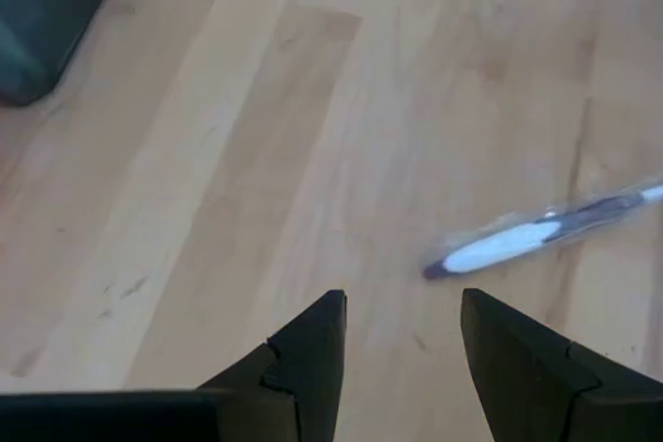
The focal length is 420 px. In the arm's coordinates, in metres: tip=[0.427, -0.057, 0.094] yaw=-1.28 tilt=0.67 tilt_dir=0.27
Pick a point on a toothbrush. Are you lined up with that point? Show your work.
Toothbrush: pixel (520, 240)
Where the gripper would land, going straight down: (380, 333)
Error right in the picture ≈ 0.069 m
Error up in the picture ≈ 0.044 m
Picture right, in the arm's axes = (cos(yaw), sin(yaw)) = (cos(-1.28), sin(-1.28)) = (0.287, -0.958)
Picture up, in the arm's axes = (-sin(yaw), cos(yaw)) = (0.958, 0.287)
Move = error right × picture right + error up × picture up = 0.069 × (0.287, -0.958) + 0.044 × (0.958, 0.287) = (0.062, -0.053) m
New position = tip + move = (0.427, -0.057) + (0.062, -0.053) = (0.489, -0.110) m
Distance to move = √(0.062² + (-0.053)²) = 0.082 m
Lined up (within 0.02 m)? 0.082 ≥ 0.02, so no
